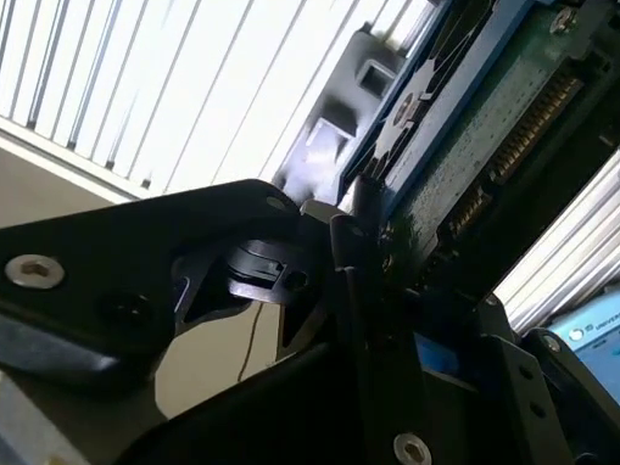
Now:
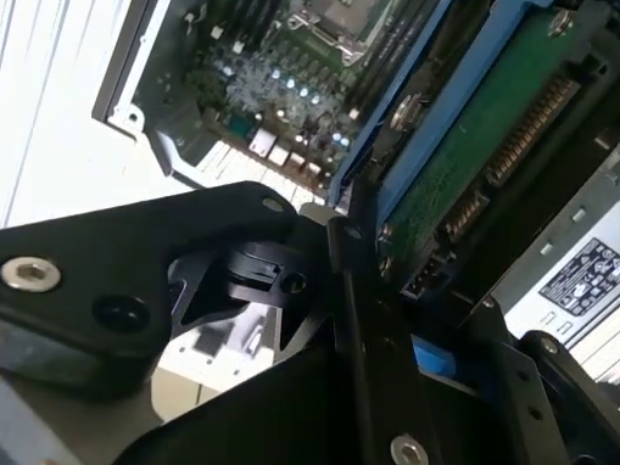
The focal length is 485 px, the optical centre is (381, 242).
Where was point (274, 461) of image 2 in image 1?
on the gripper
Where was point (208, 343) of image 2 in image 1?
hidden
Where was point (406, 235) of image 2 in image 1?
moved
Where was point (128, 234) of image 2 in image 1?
on the gripper
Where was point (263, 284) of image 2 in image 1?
on the gripper
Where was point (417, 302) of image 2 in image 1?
moved
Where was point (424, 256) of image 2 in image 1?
moved
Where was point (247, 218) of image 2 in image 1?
on the gripper
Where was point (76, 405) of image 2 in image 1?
on the gripper
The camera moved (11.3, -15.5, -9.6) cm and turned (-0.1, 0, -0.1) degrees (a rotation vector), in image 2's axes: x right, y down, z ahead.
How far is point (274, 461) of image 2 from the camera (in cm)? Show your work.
In image 1: it moves with the camera, so can't triangulate
Estimated depth ≈ 6.5 cm
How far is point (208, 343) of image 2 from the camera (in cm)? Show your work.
In image 1: hidden, so can't triangulate
Estimated depth ≈ 64.6 cm
